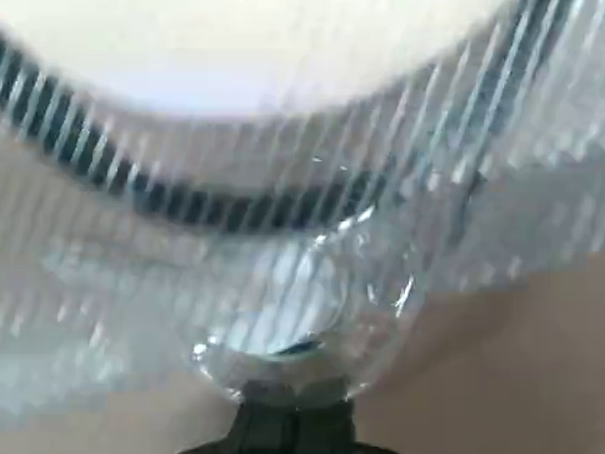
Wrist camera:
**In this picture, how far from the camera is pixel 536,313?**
0.174 m

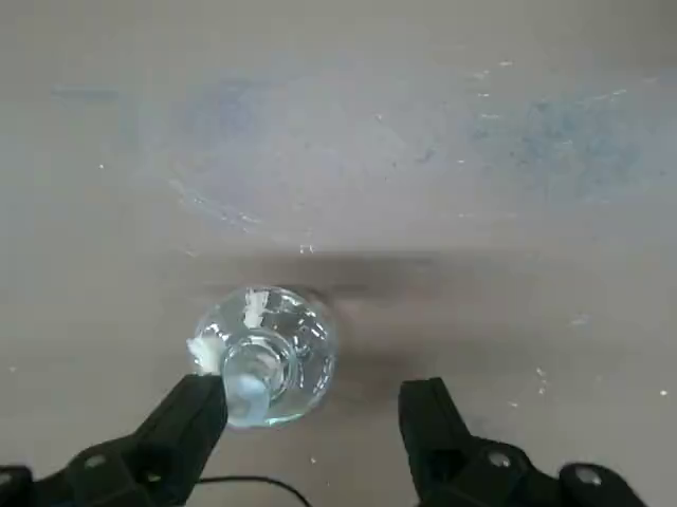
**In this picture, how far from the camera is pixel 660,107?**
0.247 m

